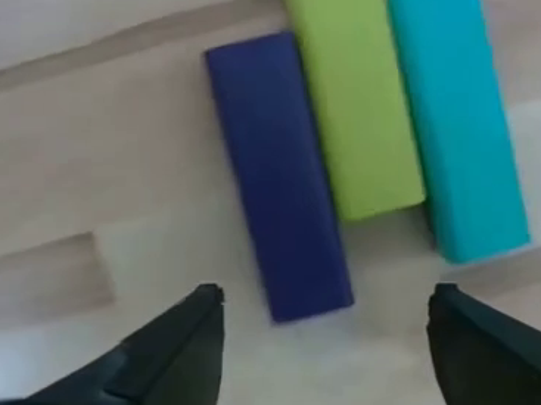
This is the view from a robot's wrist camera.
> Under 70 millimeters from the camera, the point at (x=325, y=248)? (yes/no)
no
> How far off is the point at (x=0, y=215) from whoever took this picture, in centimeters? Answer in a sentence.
Looking through the camera, the point at (x=0, y=215) is about 13.9 centimeters away.
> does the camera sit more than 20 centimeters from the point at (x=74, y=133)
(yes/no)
no
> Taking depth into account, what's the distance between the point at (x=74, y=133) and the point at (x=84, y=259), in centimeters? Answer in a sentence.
A straight line from the point at (x=74, y=133) to the point at (x=84, y=259) would be 3.7 centimeters long.
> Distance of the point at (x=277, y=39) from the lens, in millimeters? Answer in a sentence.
The z-distance from the camera to the point at (x=277, y=39) is 124 millimeters.
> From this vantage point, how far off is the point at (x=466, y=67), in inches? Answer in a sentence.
Looking through the camera, the point at (x=466, y=67) is about 5.0 inches away.
